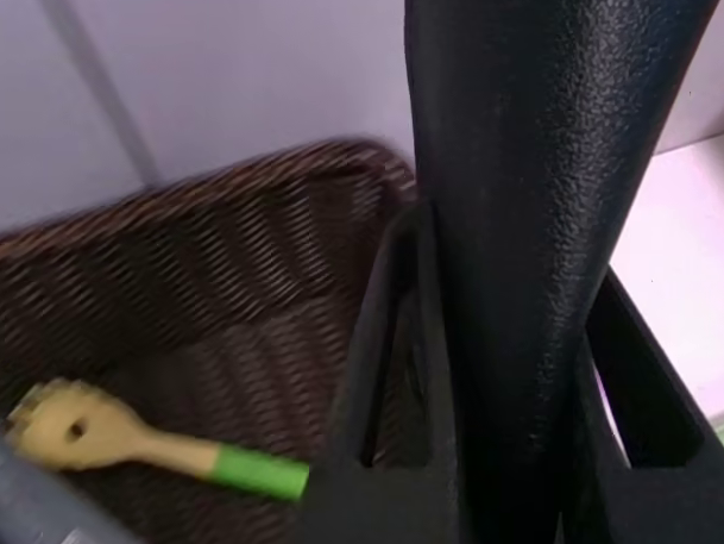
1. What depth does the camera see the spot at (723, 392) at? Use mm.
Looking through the camera, the spot at (723, 392) is about 391 mm away.
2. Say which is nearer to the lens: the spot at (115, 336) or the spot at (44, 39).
Of the spot at (115, 336) and the spot at (44, 39), the lower depth value goes to the spot at (44, 39).
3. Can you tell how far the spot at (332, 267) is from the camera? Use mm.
Judging by eye, the spot at (332, 267) is 411 mm from the camera.
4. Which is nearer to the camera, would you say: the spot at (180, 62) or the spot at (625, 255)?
Between the spot at (180, 62) and the spot at (625, 255), the one closer to the camera is the spot at (180, 62).
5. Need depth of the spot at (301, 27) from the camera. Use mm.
Measured from the camera, the spot at (301, 27) is 299 mm away.
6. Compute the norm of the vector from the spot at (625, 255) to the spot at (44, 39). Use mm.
The Euclidean distance from the spot at (625, 255) to the spot at (44, 39) measures 316 mm.
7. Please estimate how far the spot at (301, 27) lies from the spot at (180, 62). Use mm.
The segment joining the spot at (301, 27) and the spot at (180, 62) has a length of 48 mm.
